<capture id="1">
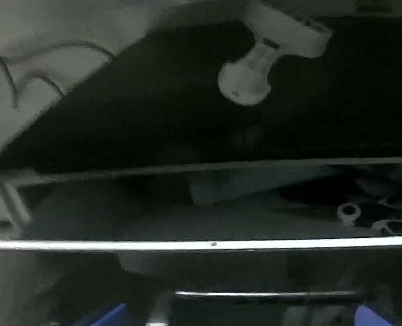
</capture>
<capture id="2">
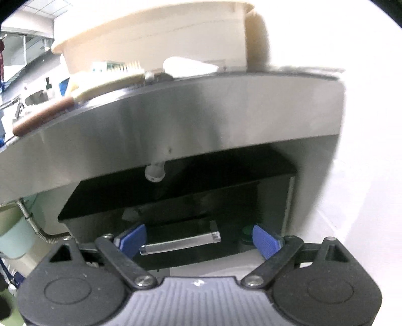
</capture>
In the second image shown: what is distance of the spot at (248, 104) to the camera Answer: 18.3cm
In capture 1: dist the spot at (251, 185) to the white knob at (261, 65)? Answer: 11.2cm
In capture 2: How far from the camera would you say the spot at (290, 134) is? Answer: 21.1cm
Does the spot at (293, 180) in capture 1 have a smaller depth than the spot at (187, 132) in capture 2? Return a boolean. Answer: False
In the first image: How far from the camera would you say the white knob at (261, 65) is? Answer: 32.4cm
